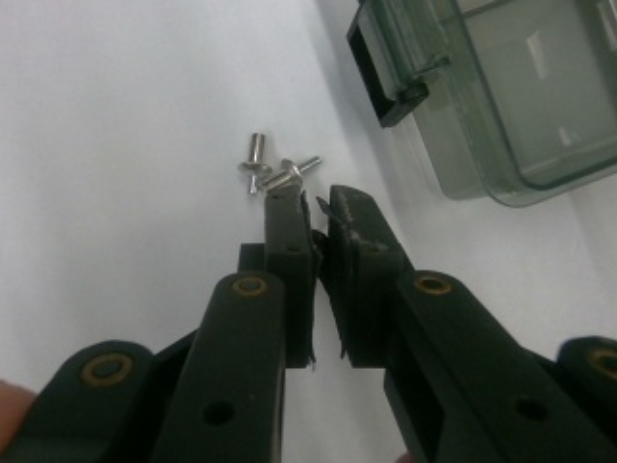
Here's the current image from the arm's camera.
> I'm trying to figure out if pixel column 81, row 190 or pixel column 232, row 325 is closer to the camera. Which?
Pixel column 232, row 325
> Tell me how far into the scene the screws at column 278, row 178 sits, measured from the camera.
11.4 cm
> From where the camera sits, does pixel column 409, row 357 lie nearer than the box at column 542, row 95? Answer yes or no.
Yes
